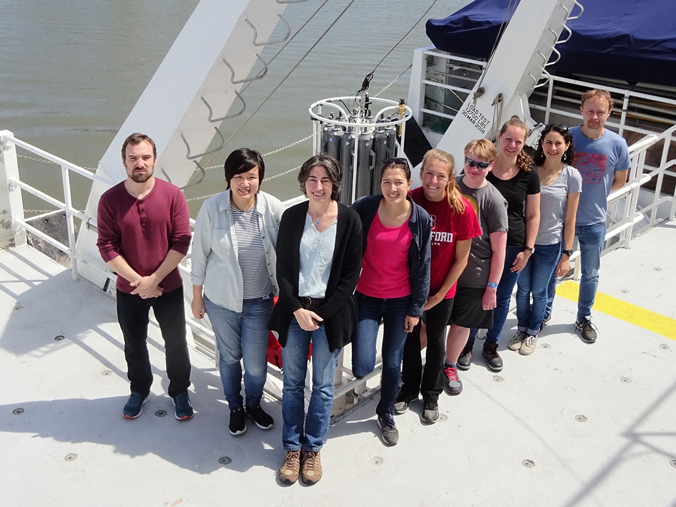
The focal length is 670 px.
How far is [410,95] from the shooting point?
9478 mm

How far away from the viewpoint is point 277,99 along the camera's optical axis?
15.1 metres

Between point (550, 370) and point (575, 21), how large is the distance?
551 cm

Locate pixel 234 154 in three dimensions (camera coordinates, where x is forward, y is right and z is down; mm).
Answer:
(2777, -427, -411)

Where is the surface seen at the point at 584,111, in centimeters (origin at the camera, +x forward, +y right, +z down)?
(387, 142, -82)

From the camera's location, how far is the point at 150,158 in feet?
9.65

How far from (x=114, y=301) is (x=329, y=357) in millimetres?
2071

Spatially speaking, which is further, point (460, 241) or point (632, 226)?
point (632, 226)

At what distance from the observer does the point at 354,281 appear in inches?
109

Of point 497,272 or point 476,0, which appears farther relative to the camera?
point 476,0

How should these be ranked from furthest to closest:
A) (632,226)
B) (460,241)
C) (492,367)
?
1. (632,226)
2. (492,367)
3. (460,241)

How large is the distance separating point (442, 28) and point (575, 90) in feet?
6.04

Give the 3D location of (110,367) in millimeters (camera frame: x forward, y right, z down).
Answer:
(3721, -1262, 634)

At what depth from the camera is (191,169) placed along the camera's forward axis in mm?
3882

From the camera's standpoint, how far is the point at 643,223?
6.31m

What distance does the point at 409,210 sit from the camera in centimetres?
287

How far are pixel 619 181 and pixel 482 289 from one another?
1.31 metres

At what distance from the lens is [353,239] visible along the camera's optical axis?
2.75 metres

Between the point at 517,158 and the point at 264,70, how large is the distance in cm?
140

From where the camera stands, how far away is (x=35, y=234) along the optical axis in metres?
4.78

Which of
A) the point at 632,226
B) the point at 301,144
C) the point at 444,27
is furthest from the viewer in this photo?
the point at 301,144

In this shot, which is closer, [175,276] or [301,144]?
[175,276]

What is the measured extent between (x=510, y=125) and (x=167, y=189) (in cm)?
169
